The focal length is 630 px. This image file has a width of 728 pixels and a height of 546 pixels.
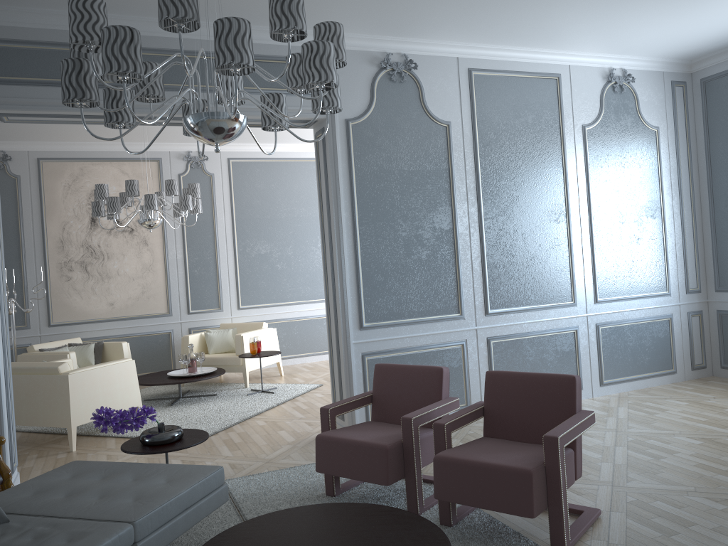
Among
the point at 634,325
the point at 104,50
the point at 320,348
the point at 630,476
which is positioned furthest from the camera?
the point at 320,348

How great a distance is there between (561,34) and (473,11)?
913 mm

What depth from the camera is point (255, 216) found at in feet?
25.4

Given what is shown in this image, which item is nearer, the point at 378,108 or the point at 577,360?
the point at 378,108

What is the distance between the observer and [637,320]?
521 centimetres

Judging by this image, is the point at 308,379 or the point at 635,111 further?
the point at 308,379

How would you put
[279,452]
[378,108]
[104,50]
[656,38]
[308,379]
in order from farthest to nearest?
1. [308,379]
2. [656,38]
3. [378,108]
4. [279,452]
5. [104,50]

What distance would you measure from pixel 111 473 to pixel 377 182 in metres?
2.51

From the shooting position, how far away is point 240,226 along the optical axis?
7.65 meters

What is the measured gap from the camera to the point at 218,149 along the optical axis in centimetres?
228

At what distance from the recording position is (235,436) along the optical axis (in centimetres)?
460

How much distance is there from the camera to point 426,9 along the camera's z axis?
3933mm

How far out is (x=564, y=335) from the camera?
4.93 metres

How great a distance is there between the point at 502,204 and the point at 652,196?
150cm

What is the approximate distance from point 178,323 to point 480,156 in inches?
169

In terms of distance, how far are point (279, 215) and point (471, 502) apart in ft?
18.8

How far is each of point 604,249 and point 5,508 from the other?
4.41 m

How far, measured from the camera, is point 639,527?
2.66 metres

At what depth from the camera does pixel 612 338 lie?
5.11m

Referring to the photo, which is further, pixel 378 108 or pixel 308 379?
pixel 308 379

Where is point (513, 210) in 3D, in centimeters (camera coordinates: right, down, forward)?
(114, -39, 479)

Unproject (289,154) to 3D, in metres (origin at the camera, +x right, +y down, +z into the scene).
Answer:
(-0.93, -1.35, 7.92)

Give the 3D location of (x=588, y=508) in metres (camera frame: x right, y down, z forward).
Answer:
(1.00, 1.10, 2.81)
